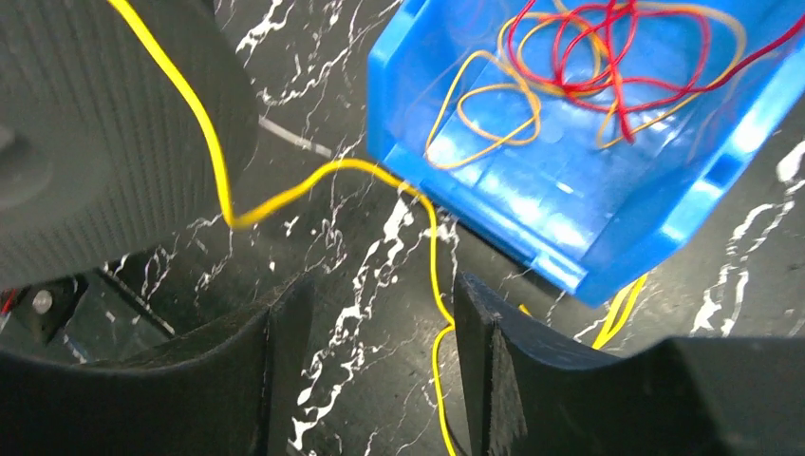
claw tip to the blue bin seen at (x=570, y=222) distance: 6 in
